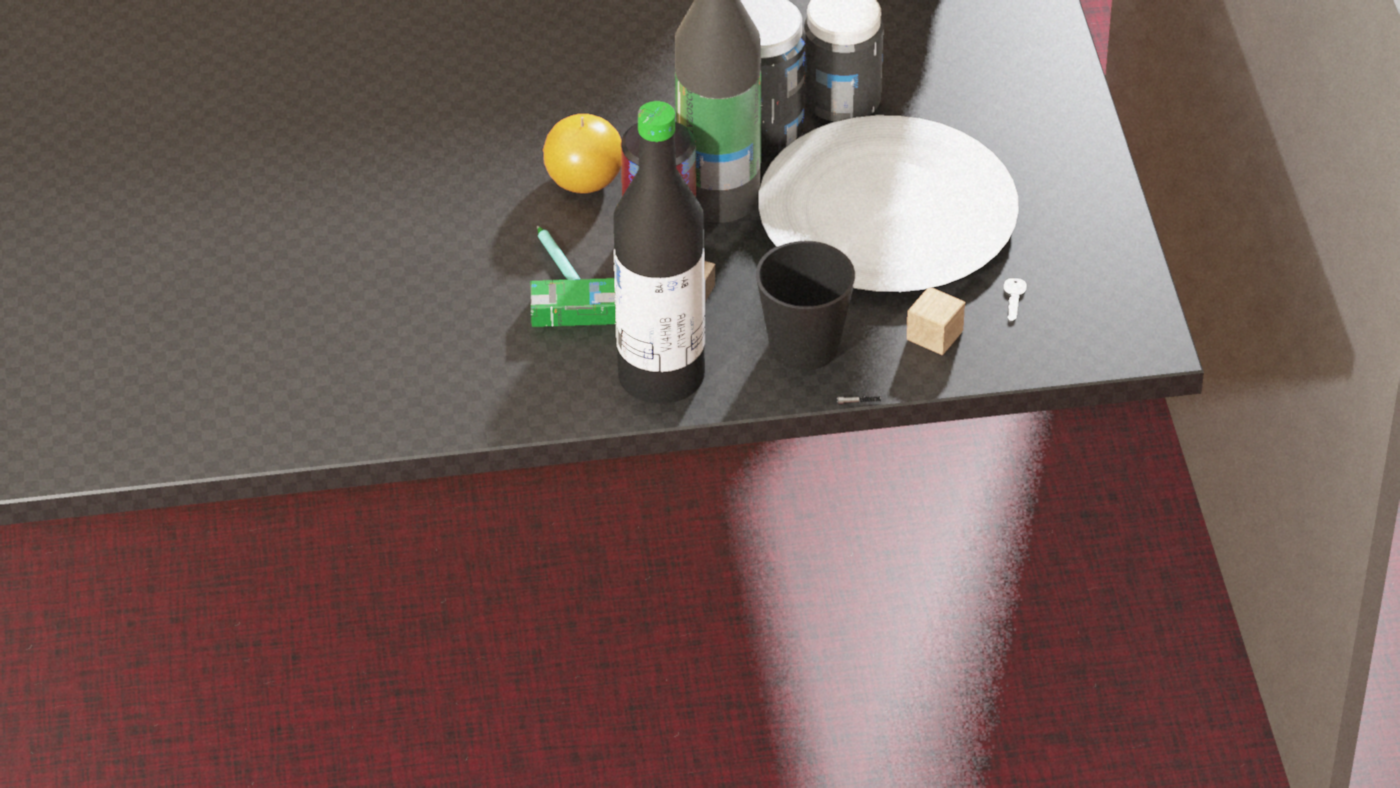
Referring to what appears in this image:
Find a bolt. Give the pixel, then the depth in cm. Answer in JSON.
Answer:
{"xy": [857, 399], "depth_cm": 340.7}

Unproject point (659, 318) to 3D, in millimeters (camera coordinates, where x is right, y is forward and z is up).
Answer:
(-34, 3339, 64)

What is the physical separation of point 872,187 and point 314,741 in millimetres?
922

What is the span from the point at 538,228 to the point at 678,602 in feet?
2.51

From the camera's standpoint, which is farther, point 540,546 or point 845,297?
point 540,546

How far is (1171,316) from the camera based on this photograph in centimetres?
348.5

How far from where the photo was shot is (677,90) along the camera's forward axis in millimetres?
3495

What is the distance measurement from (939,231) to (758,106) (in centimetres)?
20.4

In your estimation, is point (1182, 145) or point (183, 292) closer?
point (183, 292)

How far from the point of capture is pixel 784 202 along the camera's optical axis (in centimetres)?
357.5

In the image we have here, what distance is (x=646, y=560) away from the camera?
4.26m

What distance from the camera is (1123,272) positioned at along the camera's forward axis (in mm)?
3525

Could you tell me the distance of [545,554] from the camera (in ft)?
14.00

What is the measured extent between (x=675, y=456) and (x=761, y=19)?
90.6 centimetres

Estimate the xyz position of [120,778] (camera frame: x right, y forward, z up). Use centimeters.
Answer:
(-59.7, 405.2, -39.6)

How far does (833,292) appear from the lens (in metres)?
3.44

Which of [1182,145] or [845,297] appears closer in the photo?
[845,297]

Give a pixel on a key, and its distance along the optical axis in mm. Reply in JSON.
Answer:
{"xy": [1015, 292], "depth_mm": 3502}

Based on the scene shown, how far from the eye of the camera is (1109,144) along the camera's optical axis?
3.65m
